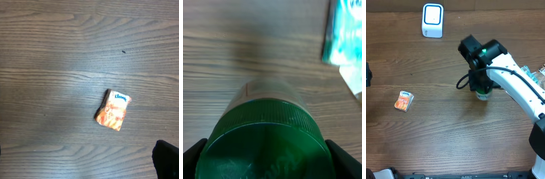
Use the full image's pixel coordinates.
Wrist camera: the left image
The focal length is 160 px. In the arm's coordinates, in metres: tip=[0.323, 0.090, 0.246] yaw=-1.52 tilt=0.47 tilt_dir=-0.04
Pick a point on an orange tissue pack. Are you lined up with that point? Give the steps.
Orange tissue pack: at (113, 109)
Going straight down, the gripper lands at: (69, 106)
Error right in the image ≈ 0.088 m
Error up in the image ≈ -0.003 m
Image right, in the arm's axes = (cos(yaw), sin(yaw)) = (cos(-1.52), sin(-1.52)) = (0.051, -0.999)
Image up, in the arm's axes = (-sin(yaw), cos(yaw)) = (0.999, 0.051)
Move = error right * image right + error up * image up = 0.088 * (0.051, -0.999) + (-0.003) * (0.999, 0.051) = (0.001, -0.088) m
Goal = tip + move = (0.323, 0.090) + (0.001, -0.088) = (0.324, 0.002) m
Distance to move = sqrt(0.001^2 + (-0.088)^2) = 0.088 m
Lined up (within 0.02 m)? 0.088 >= 0.02, so no
